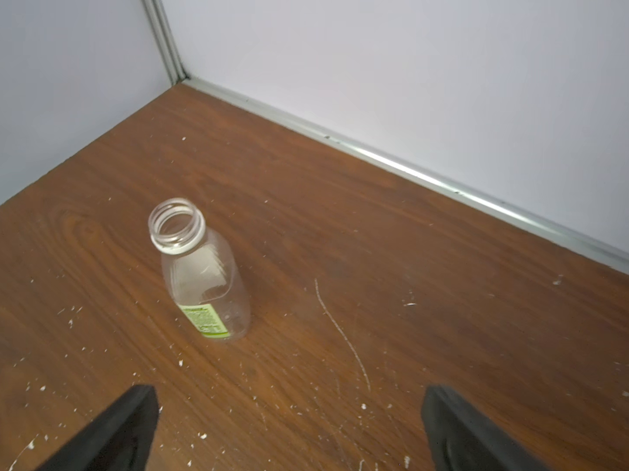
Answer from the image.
Would the gripper's fingertips stop short of the yellow-green label on a forward move of 9 cm? Answer yes or no. Answer: Yes.
Left or right: which lateral move takes the gripper toward the yellow-green label? Answer: Left.
which way do i move the gripper sideways to get away from the bottle? Answer: Right.
